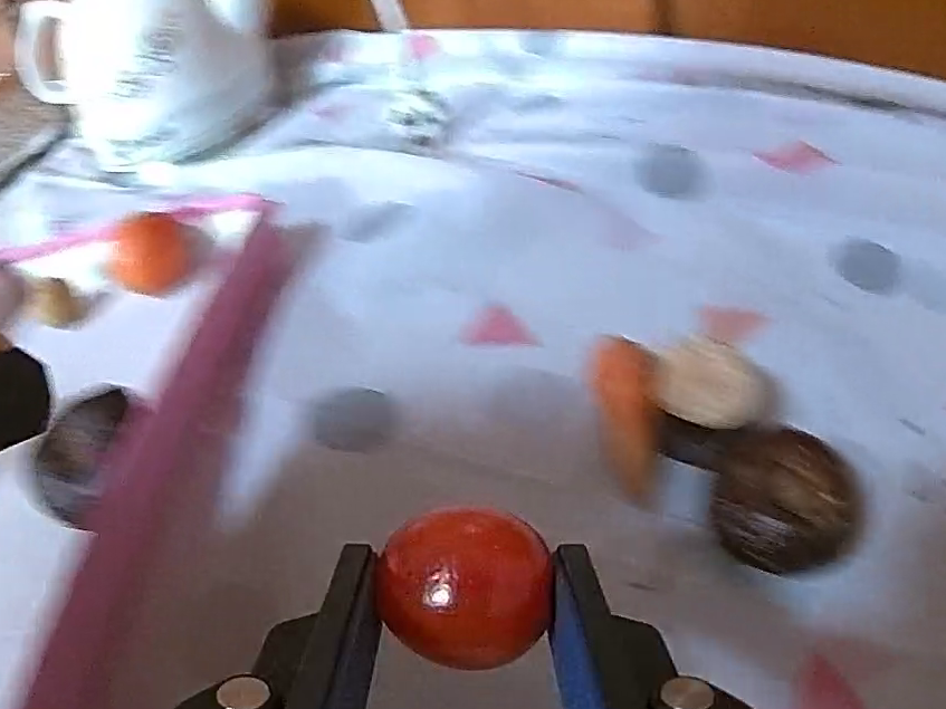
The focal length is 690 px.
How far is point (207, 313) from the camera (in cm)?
23.6
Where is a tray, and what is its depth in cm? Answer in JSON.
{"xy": [210, 372], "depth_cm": 23.6}
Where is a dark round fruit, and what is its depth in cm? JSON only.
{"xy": [785, 500], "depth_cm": 15.9}
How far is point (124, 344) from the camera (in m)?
0.280
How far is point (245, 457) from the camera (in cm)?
21.8
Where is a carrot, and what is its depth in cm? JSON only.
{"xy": [626, 411], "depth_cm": 19.9}
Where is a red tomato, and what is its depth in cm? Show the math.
Location: (464, 586)
Edges: (463, 507), (463, 670)
Apparent size = 670 − 507 = 163 px
Real size ≈ 2.7 cm
Depth = focal length × real size ÷ apparent size = 690 × 2.7 ÷ 163 = 11.4 cm
